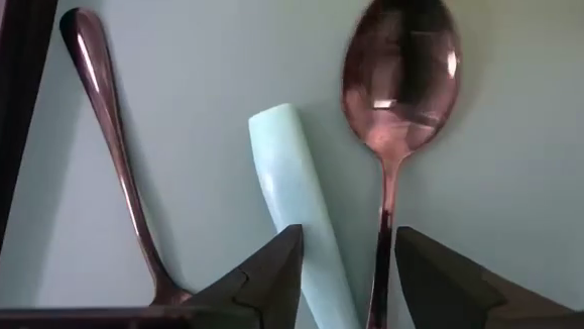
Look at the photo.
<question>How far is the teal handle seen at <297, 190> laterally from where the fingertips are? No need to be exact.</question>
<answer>Left: 2 centimetres.</answer>
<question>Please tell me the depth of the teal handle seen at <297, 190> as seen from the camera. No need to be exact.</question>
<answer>11 centimetres.</answer>
